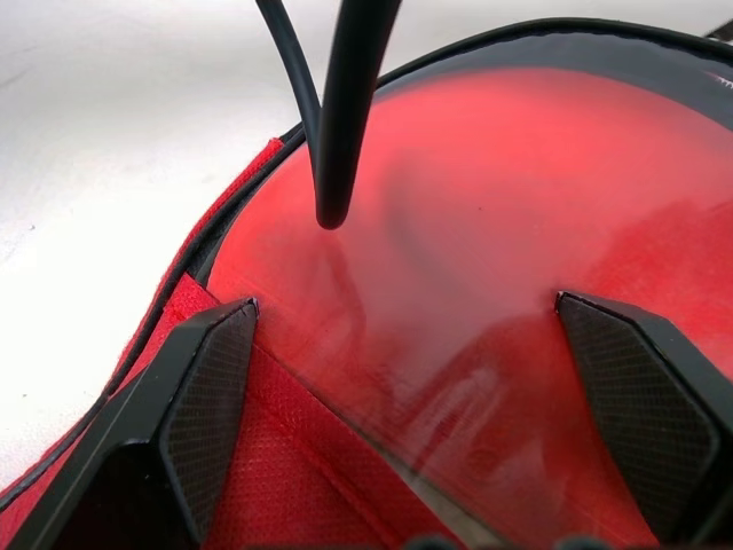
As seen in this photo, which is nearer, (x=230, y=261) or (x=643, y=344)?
(x=643, y=344)

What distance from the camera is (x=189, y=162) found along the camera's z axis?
164 millimetres

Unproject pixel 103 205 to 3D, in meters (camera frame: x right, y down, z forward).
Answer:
(-0.090, -0.024, 0.156)

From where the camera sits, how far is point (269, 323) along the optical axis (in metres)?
0.10

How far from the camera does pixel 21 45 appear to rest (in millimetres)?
210

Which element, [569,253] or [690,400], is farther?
[569,253]

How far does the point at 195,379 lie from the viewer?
6.9 cm

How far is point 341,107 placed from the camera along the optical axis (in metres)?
0.07

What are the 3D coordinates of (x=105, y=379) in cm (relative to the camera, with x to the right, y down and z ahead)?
(-6.6, 2.7, 11.6)

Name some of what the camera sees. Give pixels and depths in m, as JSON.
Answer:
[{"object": "table tennis paddle", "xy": [494, 262], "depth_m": 0.109}]

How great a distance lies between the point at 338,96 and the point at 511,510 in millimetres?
79

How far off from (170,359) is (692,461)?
0.08 m

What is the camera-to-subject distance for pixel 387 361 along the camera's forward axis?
9.9cm

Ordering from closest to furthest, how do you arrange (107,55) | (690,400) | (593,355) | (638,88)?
(690,400) < (593,355) < (638,88) < (107,55)

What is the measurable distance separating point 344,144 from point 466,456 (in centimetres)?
6.3

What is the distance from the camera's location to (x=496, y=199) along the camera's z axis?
116 millimetres

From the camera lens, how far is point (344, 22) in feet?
0.19

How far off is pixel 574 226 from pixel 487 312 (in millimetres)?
33
